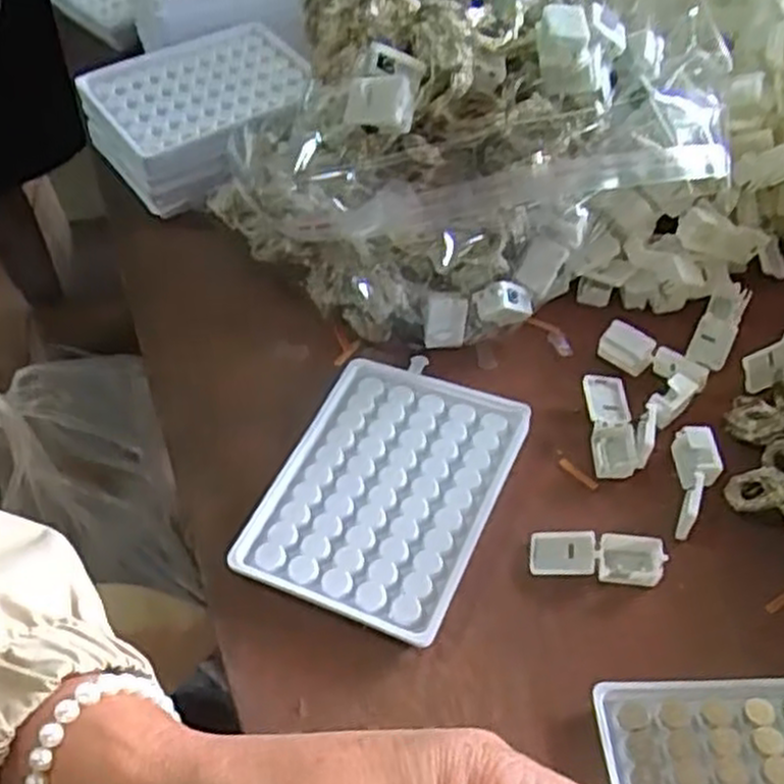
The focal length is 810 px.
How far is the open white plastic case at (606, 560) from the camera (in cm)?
35.1
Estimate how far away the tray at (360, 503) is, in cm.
36.9
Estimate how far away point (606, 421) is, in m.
0.387
